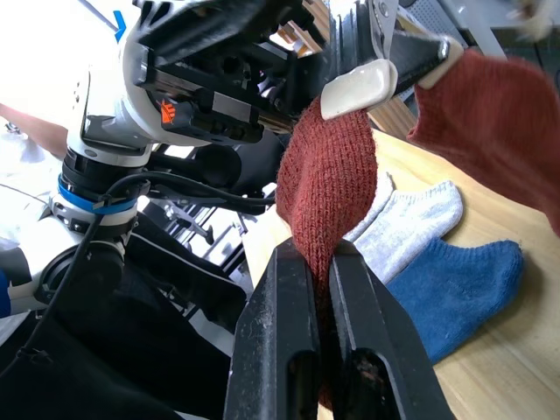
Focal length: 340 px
the depth at the rust red sock at [328, 176]? [millimetres] Format: JSON Answer: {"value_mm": 82}
From where this photo was taken, how far away is the point at [528, 105]? [millimetres] Format: JSON Answer: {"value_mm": 147}
Calculate the distance from the rust red sock at [328, 176] to the point at [495, 364]. [millimetres] Format: JSON Answer: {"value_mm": 225}
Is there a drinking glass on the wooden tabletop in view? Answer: No, there is no drinking glass on the part of the tabletop that can be seen.
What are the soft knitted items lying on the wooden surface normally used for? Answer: They look like socks, which are worn on the feet to keep them warm and comfortable.
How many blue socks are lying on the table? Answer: One blue sock.
